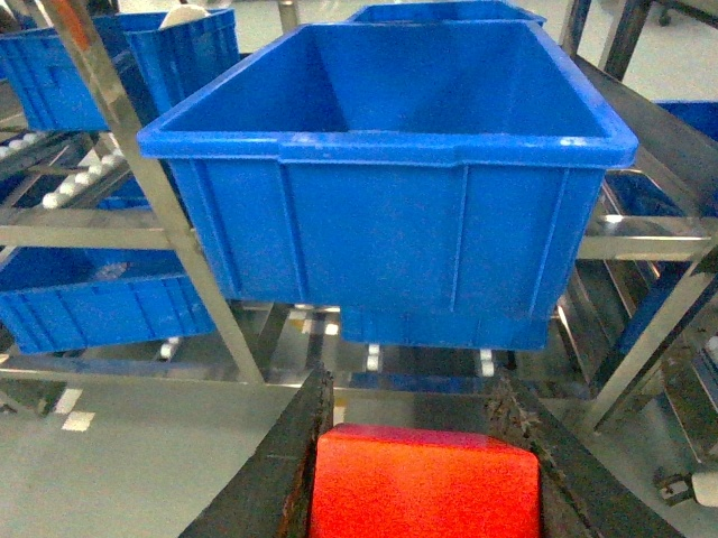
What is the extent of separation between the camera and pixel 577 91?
0.375 m

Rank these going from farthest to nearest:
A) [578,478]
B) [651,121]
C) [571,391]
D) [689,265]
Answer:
[571,391] → [651,121] → [689,265] → [578,478]

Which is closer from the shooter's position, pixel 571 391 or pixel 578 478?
pixel 578 478

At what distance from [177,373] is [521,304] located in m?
0.745

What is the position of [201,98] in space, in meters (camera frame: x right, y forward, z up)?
(-0.151, 0.403, 0.165)

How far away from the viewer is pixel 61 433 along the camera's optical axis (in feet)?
3.697

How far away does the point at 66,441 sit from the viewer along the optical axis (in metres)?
1.111

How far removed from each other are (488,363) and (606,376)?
207 mm

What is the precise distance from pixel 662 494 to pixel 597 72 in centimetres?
87.8

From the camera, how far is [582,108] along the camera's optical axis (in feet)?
1.159

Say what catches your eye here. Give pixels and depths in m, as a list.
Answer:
- small glossy red magnetic cube (421, 484): 0.068 m

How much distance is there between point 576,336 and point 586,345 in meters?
0.032

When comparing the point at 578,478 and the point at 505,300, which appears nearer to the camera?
the point at 578,478

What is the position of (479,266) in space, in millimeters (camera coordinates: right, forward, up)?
(90, 369, 11)

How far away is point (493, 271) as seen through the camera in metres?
0.371

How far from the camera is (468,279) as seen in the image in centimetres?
38.0

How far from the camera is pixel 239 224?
1.228ft

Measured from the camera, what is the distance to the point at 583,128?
34.4 centimetres
